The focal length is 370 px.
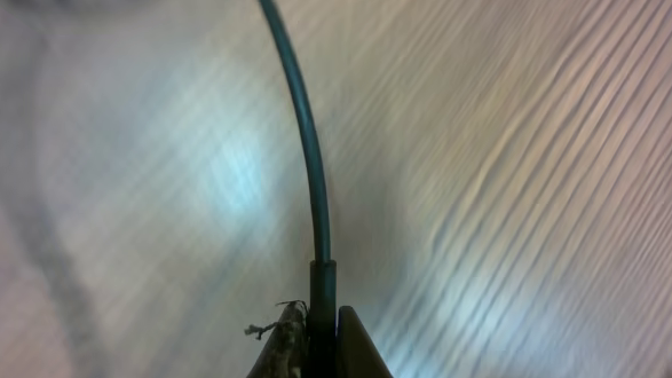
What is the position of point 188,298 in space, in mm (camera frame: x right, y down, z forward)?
(-79, 59, 197)

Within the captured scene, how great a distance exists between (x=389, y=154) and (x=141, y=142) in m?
0.135

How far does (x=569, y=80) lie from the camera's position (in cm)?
23.0

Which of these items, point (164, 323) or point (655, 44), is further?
point (655, 44)

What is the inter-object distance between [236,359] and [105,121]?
144mm

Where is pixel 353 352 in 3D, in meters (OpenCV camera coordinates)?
(0.003, 0.030, 0.068)

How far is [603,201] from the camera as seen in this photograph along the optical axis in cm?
23.3

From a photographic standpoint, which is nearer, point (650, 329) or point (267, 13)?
point (267, 13)

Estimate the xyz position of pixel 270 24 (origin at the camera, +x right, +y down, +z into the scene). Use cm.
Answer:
(-3.6, -9.1, 20.4)

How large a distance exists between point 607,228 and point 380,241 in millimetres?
147

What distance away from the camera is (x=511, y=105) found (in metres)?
0.225

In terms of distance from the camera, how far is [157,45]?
0.196m

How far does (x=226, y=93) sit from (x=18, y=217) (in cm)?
12.3

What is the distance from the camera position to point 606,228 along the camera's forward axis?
0.766 feet

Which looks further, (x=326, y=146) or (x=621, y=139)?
(x=621, y=139)

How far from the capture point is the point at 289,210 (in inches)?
8.08

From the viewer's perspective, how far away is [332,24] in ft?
0.687

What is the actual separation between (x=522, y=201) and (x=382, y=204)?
0.285 feet

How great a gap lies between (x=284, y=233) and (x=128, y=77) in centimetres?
11.7

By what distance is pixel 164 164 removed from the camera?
196 millimetres

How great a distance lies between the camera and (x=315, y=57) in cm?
20.8
